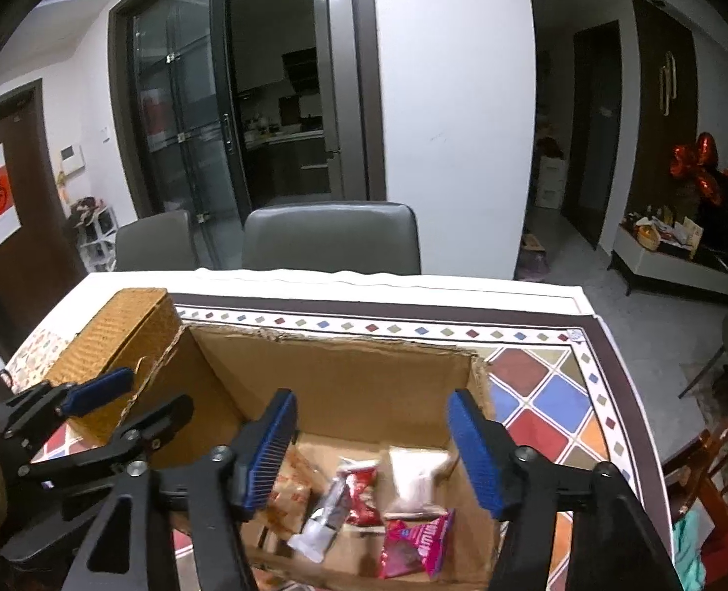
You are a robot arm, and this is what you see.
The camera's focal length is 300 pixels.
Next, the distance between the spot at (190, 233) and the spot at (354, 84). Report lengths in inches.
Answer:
around 34.9 inches
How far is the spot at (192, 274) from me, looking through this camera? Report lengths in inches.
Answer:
around 24.6 inches
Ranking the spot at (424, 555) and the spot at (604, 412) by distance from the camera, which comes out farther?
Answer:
the spot at (604, 412)
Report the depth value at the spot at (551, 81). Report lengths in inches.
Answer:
around 89.3 inches
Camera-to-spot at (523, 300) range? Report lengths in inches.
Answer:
around 17.9 inches
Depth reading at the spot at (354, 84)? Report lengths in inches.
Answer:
around 41.1 inches
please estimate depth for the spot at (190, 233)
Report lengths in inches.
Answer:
around 28.5 inches
